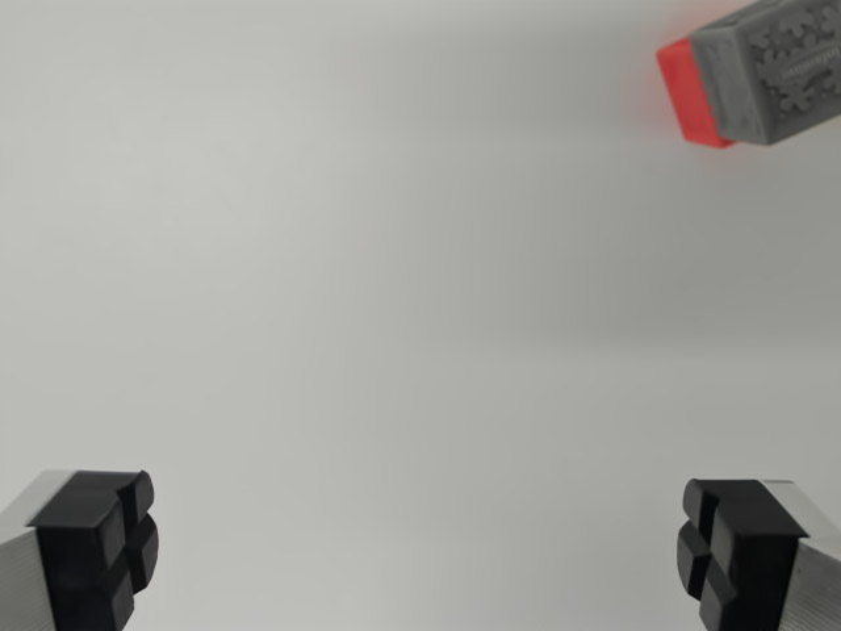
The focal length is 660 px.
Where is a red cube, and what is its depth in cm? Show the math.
Location: (689, 90)
Endpoints: (667, 45), (710, 146)
Size in the image = √((710 - 667)² + (146 - 45)²) = 110 px
Physical size ≈ 5.9 cm
Depth = focal length × physical size / size in the image = 660 × 5.9 / 110 = 35.4 cm
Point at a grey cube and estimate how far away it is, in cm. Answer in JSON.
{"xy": [775, 66], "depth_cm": 28.6}
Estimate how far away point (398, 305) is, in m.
0.434
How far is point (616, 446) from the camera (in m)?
0.466
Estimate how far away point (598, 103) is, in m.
0.391
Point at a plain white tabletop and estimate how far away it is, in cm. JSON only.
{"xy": [394, 289], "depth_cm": 43.0}
